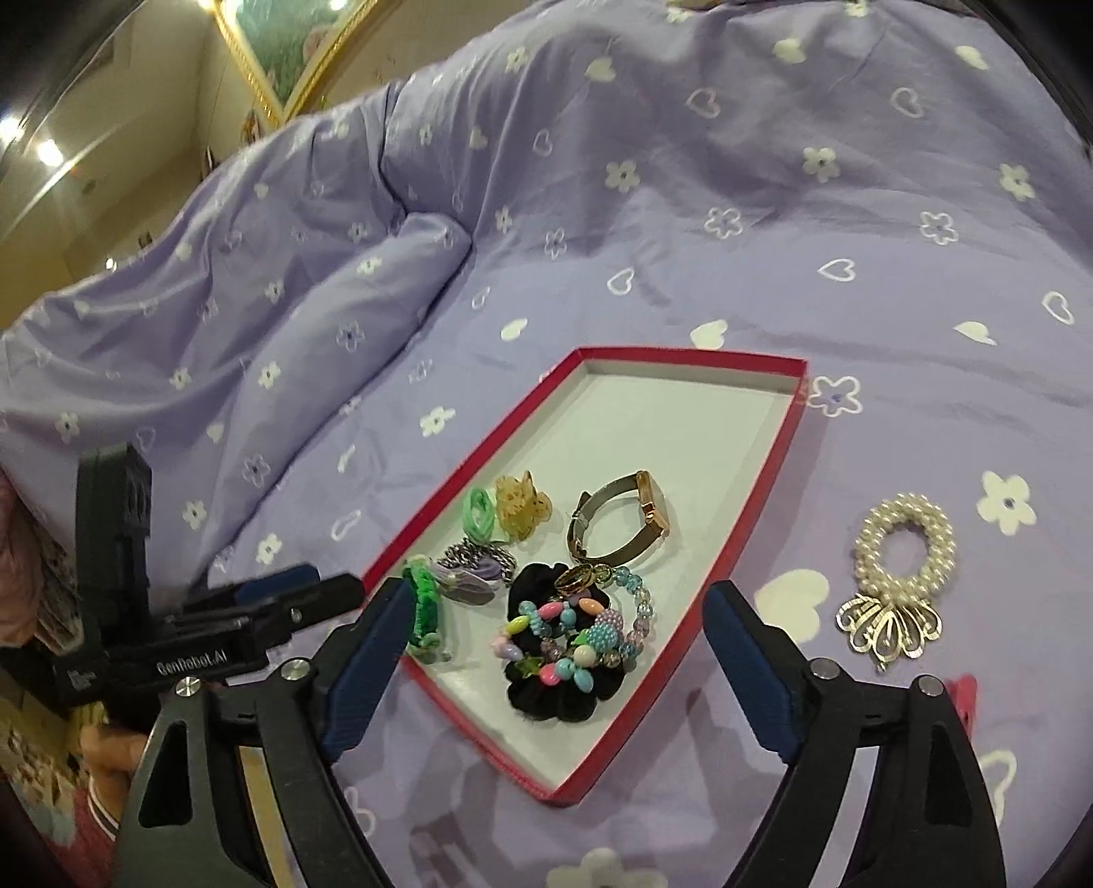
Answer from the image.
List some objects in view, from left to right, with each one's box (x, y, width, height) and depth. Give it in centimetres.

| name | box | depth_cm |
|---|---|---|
| white red-rimmed box lid | [363, 347, 444, 458] | 26.9 |
| green hair tie | [403, 564, 38, 85] | 22.0 |
| green hair tie | [462, 487, 34, 58] | 28.7 |
| colorful bead bracelet | [491, 564, 163, 129] | 17.6 |
| yellow hair claw clip | [495, 471, 58, 70] | 26.5 |
| black scrunchie | [505, 564, 119, 158] | 16.6 |
| brown wristwatch | [566, 471, 104, 96] | 21.9 |

